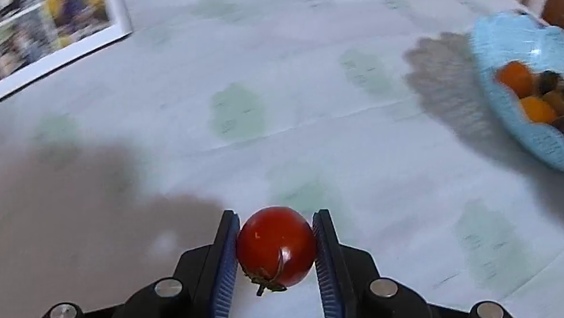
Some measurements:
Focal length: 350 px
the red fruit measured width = 2.5 cm
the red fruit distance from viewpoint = 10.1 cm
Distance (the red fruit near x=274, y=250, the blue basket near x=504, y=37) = 33.8 cm
